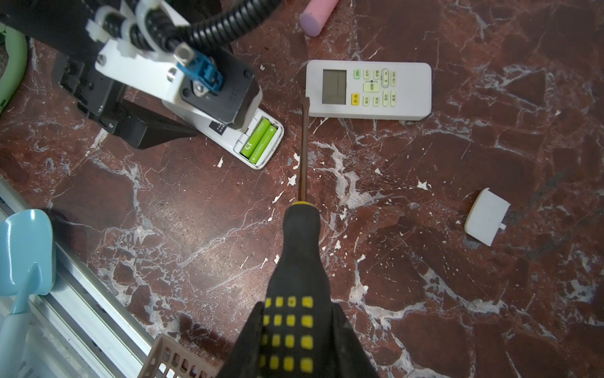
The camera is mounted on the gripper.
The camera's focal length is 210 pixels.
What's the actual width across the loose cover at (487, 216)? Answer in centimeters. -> 4.2 cm or so.
